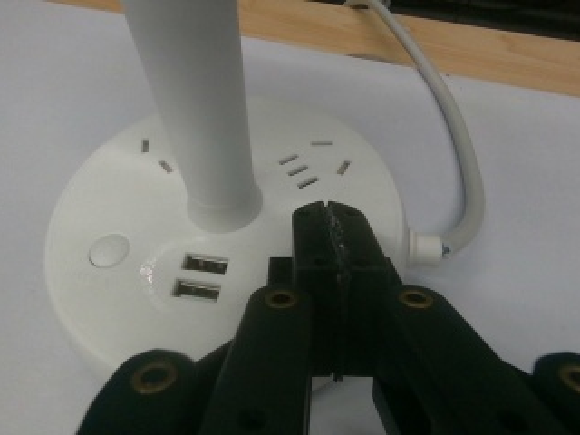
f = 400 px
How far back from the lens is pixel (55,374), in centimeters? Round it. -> Close to 13 cm.
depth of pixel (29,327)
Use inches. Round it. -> Close to 5 in.
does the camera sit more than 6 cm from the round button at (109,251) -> yes
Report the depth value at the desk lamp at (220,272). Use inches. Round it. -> 5 in or so.
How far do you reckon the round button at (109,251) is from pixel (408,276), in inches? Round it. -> ~4 in
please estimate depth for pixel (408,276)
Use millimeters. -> Approximately 149 mm.
